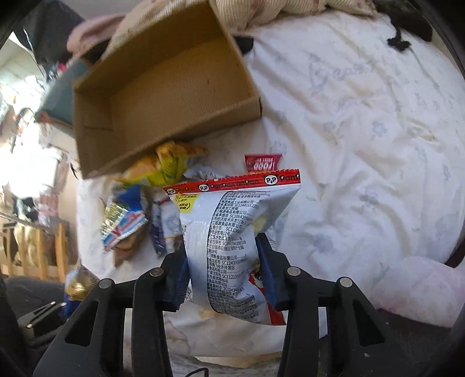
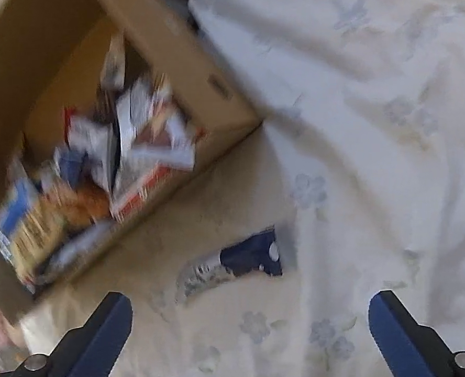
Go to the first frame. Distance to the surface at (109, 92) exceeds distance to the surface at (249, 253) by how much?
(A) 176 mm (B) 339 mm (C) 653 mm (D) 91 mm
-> (A) 176 mm
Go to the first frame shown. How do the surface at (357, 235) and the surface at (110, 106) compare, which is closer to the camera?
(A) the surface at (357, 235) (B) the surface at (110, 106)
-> (A) the surface at (357, 235)
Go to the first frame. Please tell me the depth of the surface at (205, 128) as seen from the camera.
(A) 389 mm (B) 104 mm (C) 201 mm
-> (C) 201 mm
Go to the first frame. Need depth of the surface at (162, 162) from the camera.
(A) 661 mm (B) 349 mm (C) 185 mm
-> (C) 185 mm
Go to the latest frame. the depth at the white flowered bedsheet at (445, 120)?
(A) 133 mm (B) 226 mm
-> (A) 133 mm
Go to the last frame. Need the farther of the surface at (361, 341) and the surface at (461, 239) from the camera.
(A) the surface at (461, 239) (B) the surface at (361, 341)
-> (B) the surface at (361, 341)
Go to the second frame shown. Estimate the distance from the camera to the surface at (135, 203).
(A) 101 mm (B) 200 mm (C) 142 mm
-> (B) 200 mm
